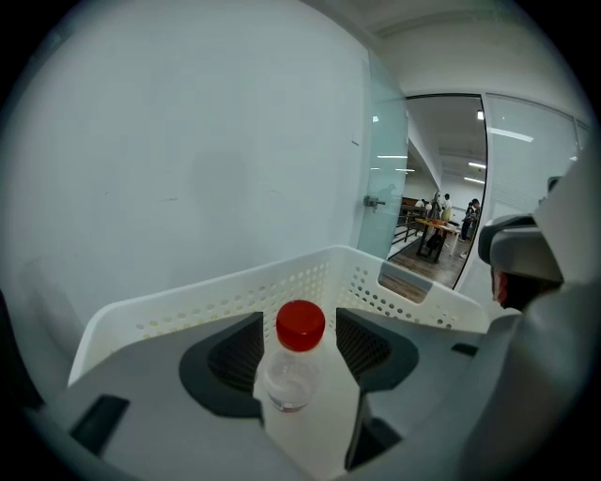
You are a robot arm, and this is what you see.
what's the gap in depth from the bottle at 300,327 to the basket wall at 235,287 0.076 metres
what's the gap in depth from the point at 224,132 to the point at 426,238 2.612 metres
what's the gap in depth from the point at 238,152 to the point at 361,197 0.560 metres
